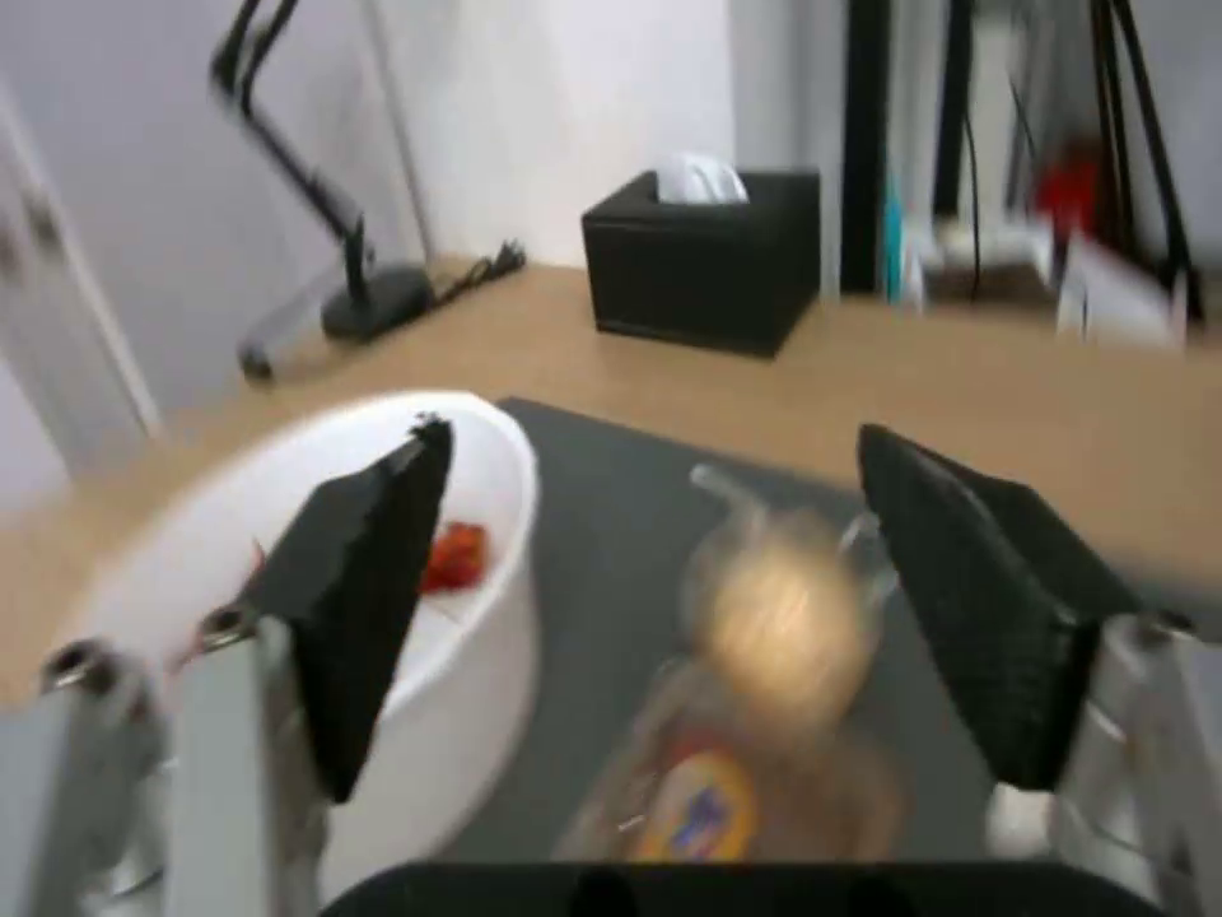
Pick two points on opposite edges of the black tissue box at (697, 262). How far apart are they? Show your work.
Real size ≈ 22.6 cm
Edges: (587, 261), (819, 265)
Size in pixels = √((819 - 587)² + (265 - 261)²) = 232 px
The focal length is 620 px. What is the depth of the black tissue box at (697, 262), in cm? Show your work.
Distance = focal length · real size / size in pixels = 620 · 22.6 / 232 = 60.4 cm
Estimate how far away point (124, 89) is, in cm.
84.6
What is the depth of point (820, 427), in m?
0.474
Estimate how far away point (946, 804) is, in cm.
26.4
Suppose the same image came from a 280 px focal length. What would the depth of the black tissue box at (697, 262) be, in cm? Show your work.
Distance = focal length · real size / size in pixels = 280 · 22.6 / 232 = 27.3 cm
